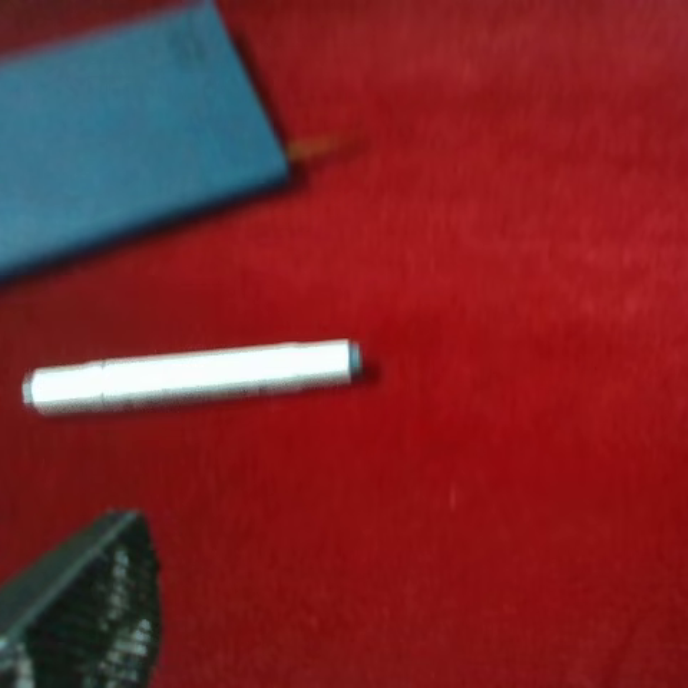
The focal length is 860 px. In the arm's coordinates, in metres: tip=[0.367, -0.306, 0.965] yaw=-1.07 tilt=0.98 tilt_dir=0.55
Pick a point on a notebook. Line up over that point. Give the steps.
Notebook: at (134, 125)
Going straight down, the gripper lands: below the picture
Offset right in the picture: about -0.197 m
Offset up in the picture: about 0.334 m
Picture right, in the arm's axes = (cos(yaw), sin(yaw)) = (cos(-1.07), sin(-1.07)) = (0.480, -0.877)
Picture up, in the arm's axes = (-sin(yaw), cos(yaw)) = (0.877, 0.480)
Move = offset right * picture right + offset up * picture up = -0.197 * (0.480, -0.877) + 0.334 * (0.877, 0.480) = (0.198, 0.333) m
Goal = tip + move = (0.367, -0.306) + (0.198, 0.333) = (0.565, 0.027) m
Length of the move = sqrt(0.198^2 + 0.333^2) = 0.387 m
Lined up before the move (within 0.02 m)? 0.387 >= 0.02, so no
